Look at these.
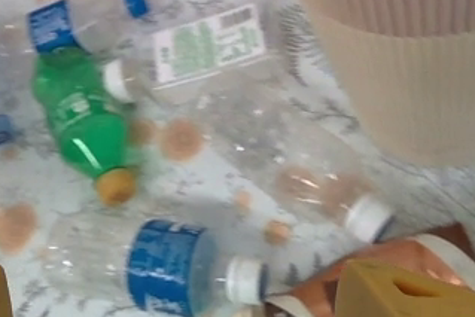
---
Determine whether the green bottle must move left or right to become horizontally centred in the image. right
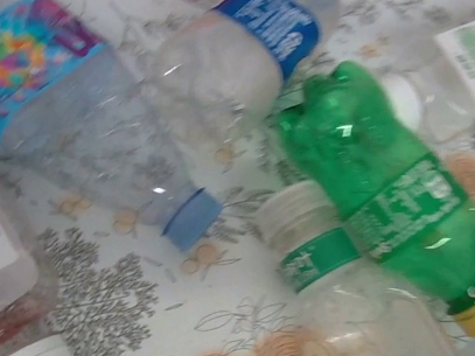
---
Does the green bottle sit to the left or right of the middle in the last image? right
